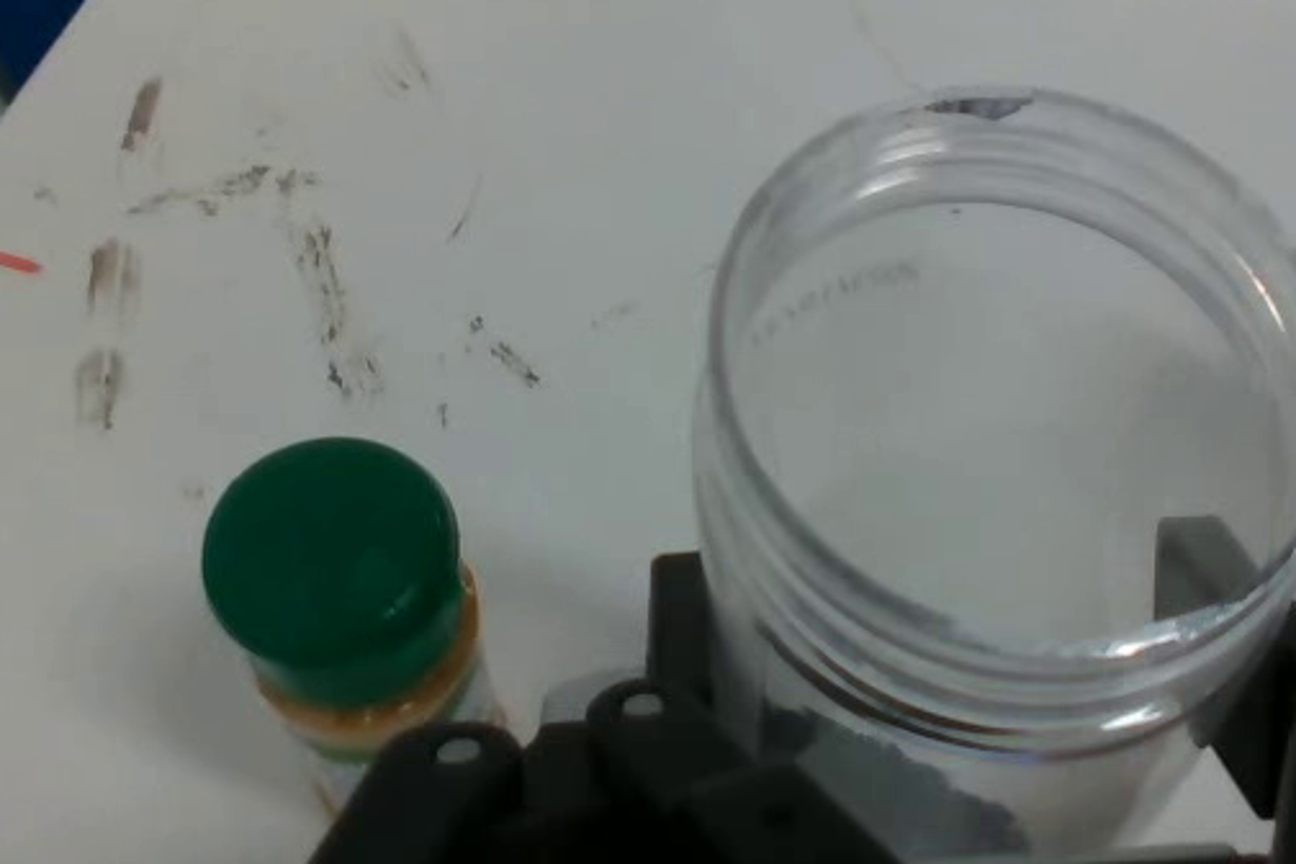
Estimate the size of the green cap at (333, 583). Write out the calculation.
Actual size: about 3.9 cm
Endpoints: (333, 438), (333, 705)
Size in the image = 705 - 438 = 267 px
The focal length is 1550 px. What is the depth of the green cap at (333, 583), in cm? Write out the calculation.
Depth = focal length * actual size / size in the image = 1550 * 3.9 / 267 = 22.6 cm
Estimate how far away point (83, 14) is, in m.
0.408
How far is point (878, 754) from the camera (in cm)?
16.5
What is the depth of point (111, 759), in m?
0.311
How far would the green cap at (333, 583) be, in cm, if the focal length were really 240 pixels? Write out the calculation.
Depth = focal length * actual size / size in the image = 240 * 3.9 / 267 = 3.5 cm
